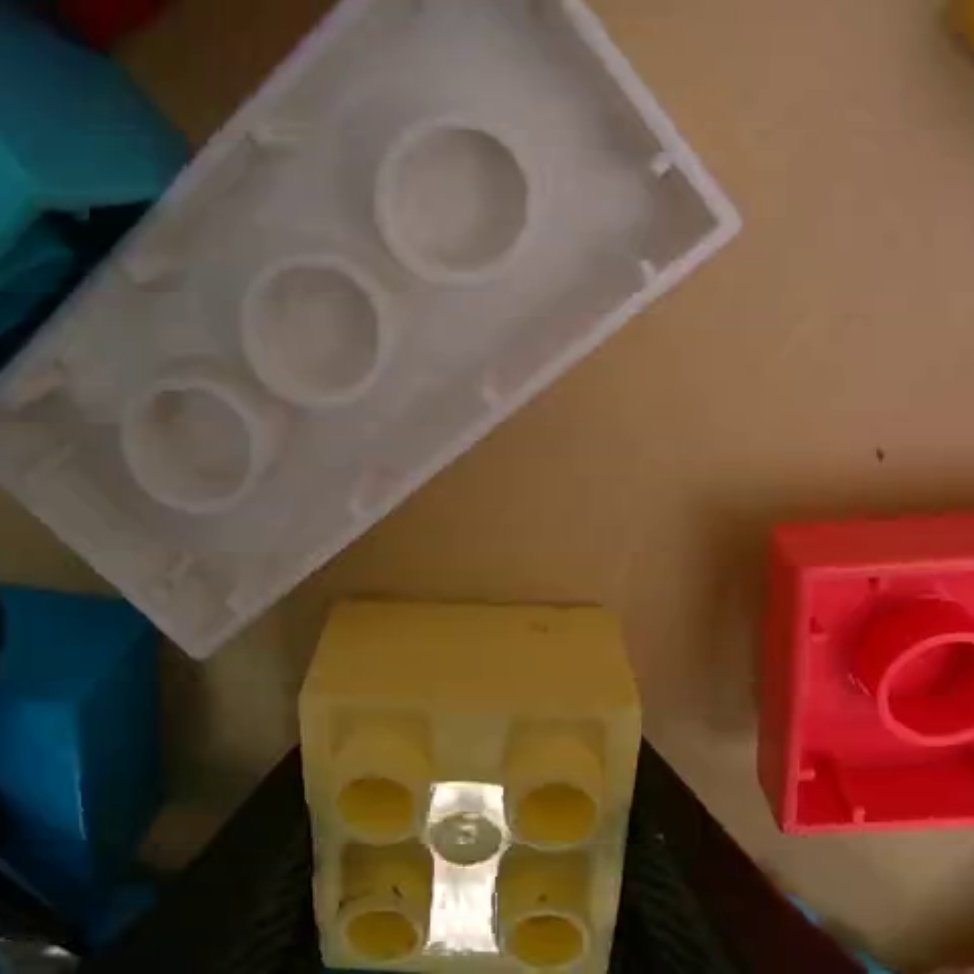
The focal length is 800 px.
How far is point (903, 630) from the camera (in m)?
0.074
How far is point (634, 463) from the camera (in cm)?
8.5
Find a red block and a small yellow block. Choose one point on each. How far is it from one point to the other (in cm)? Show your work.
Red block: pixel (930, 644), depth ≈ 7.3 cm
Small yellow block: pixel (471, 731), depth ≈ 7.3 cm
Gap in the image plane ≈ 4.3 cm
Depth gap = 7.3 - 7.3 = 0.0 cm
Total distance = √(gap in the image plane² + depth gap²) = √(4.3² + 0.0²) = 4.3 cm
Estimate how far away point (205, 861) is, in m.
0.065
